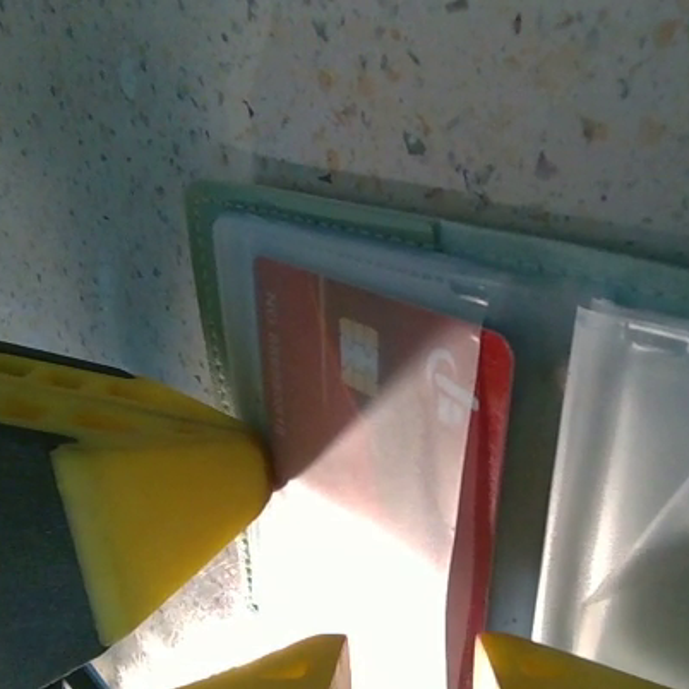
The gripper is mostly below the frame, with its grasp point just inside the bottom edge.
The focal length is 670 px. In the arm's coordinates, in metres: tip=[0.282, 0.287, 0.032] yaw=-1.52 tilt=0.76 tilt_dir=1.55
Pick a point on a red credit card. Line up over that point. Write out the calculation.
Red credit card: pixel (374, 377)
Where the gripper would land: (491, 605)
Offset right in the picture ≈ -0.022 m
Offset up in the picture ≈ 0.033 m
Picture right, in the arm's axes = (cos(yaw), sin(yaw)) = (cos(-1.52), sin(-1.52)) = (0.051, -0.999)
Picture up, in the arm's axes = (-sin(yaw), cos(yaw)) = (0.999, 0.051)
Move = offset right × picture right + offset up × picture up = -0.022 × (0.051, -0.999) + 0.033 × (0.999, 0.051) = (0.032, 0.024) m
Target = tip + move = (0.282, 0.287) + (0.032, 0.024) = (0.314, 0.311) m
Length of the move = √(0.032² + 0.024²) = 0.040 m
Already lined up (within 0.02 m)? 0.040 ≥ 0.02, so no
